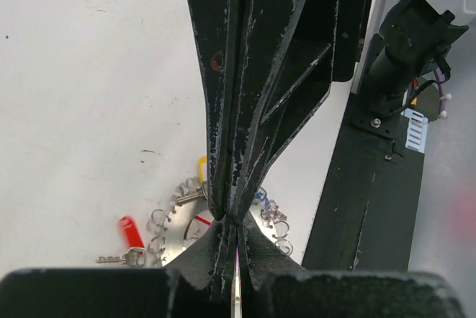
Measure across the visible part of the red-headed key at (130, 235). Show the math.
Physical size ≈ 3.9 cm
Edges: (123, 217), (135, 246)
Apparent size = √((135 − 123)² + (246 − 217)²) = 31 px
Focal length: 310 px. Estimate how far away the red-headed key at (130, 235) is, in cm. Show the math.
Distance from the camera = focal length × physical size ÷ apparent size = 310 × 3.9 ÷ 31 = 39.0 cm
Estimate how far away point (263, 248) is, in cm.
9.4
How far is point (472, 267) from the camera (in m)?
0.40
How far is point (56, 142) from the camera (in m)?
0.41
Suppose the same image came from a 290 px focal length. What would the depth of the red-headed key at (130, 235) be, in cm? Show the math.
Distance from the camera = focal length × physical size ÷ apparent size = 290 × 3.9 ÷ 31 = 36.5 cm
